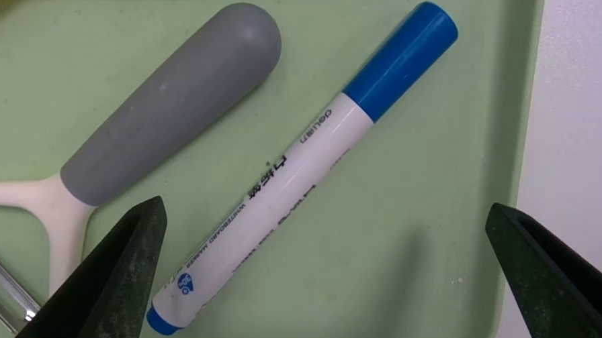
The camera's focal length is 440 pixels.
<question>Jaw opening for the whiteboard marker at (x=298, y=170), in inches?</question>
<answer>Looks like 0.6 in.</answer>
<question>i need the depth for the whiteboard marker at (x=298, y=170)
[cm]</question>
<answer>The depth is 14.5 cm.</answer>
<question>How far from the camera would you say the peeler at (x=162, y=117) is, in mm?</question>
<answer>Its depth is about 138 mm.</answer>
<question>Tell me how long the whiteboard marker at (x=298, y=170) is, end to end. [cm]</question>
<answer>14.6 cm.</answer>
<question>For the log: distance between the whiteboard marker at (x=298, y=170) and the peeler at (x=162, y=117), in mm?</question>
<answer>About 47 mm, straight-line.</answer>
